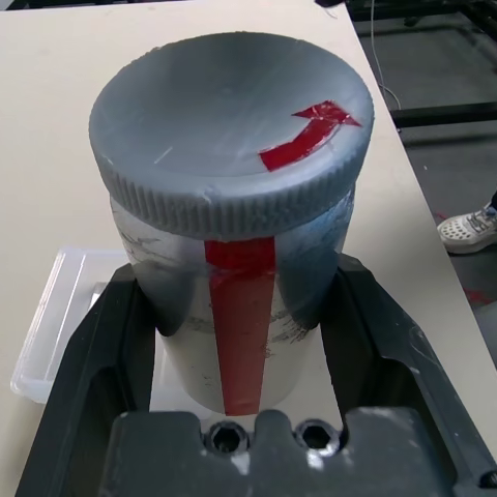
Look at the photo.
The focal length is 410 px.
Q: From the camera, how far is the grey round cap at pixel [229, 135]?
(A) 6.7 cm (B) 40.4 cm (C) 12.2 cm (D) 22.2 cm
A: A
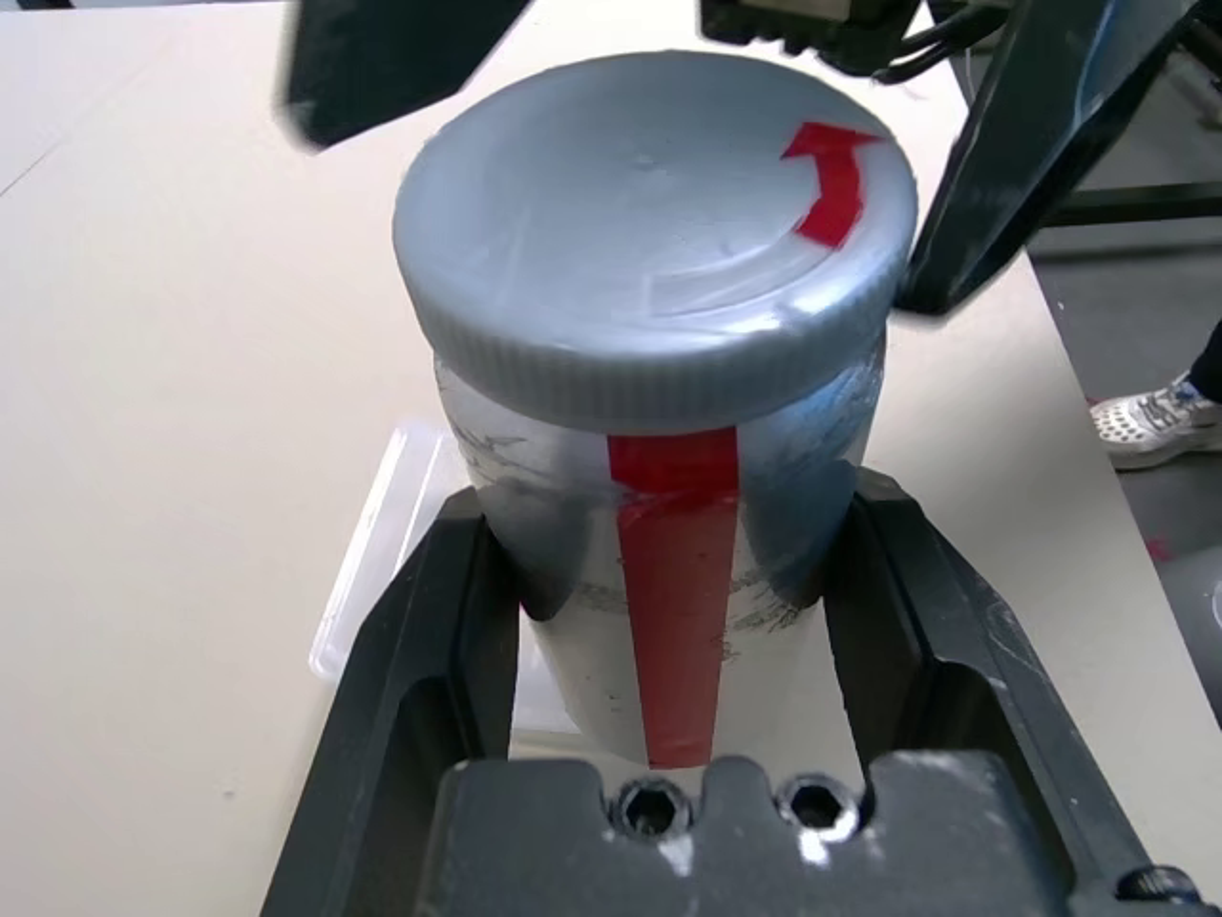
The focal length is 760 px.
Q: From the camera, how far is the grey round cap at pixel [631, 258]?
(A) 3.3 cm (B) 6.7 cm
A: B
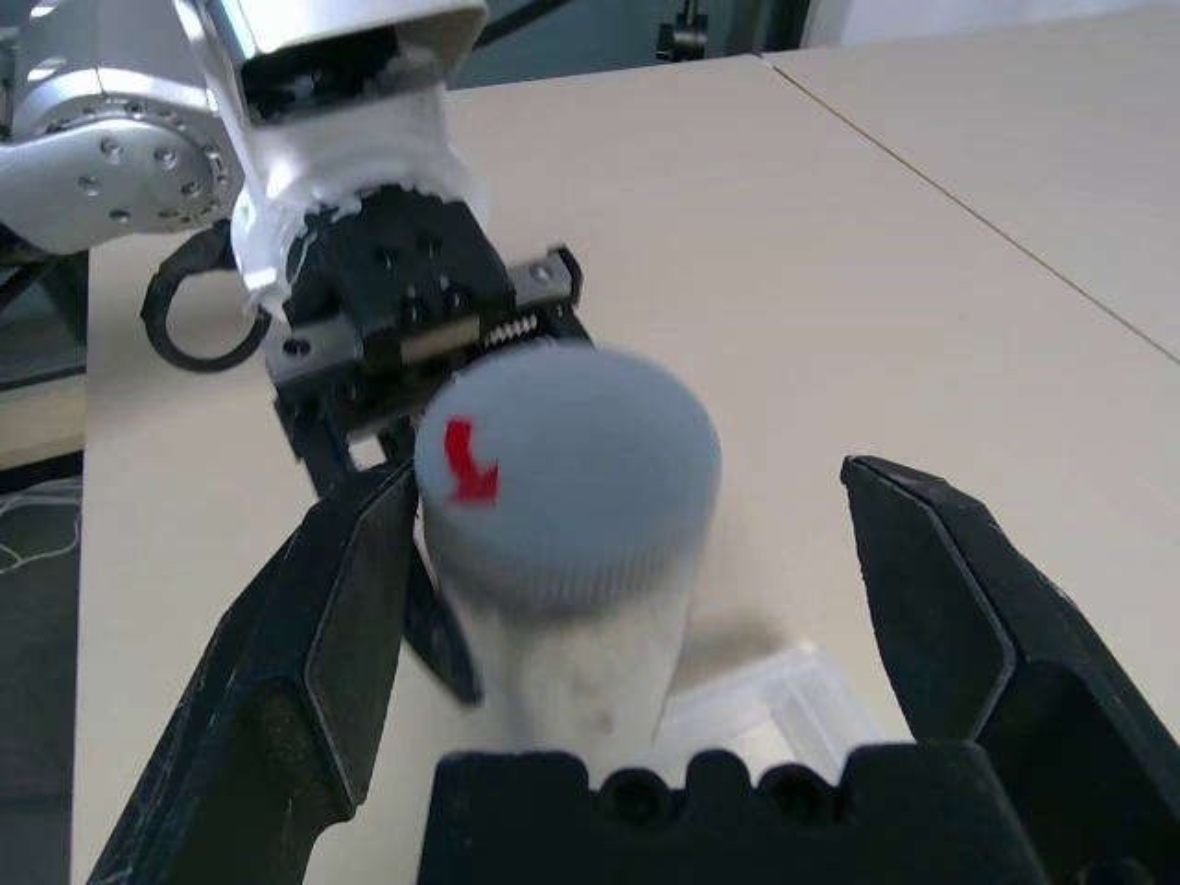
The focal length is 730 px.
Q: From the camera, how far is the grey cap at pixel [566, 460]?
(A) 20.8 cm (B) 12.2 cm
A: B
